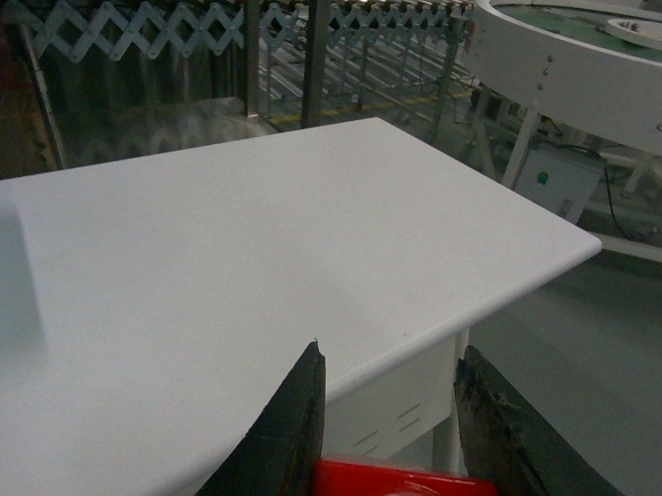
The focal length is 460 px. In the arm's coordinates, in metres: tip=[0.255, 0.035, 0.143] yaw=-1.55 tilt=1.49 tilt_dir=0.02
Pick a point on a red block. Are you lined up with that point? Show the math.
Red block: at (404, 495)
Spot straight below the gripper: below the image
Offset right in the image ≈ 0.000 m
Offset up in the image ≈ -0.033 m (as if seen from straight overhead; perspective puts the point's pixel above the landing spot)
Image right, in the arm's axes = (cos(yaw), sin(yaw)) = (cos(-1.55), sin(-1.55)) = (0.021, -1.000)
Image up, in the arm's axes = (-sin(yaw), cos(yaw)) = (1.000, 0.021)
Move = offset right · image right + offset up · image up = 0.000 · (0.021, -1.000) + (-0.033) · (1.000, 0.021) = (-0.033, -0.001) m
Goal = tip + move = (0.255, 0.035) + (-0.033, -0.001) = (0.222, 0.034) m
Length of the move = √((-0.033)² + (-0.001)²) = 0.033 m
Lined up (within 0.02 m)? 0.033 ≥ 0.02, so no
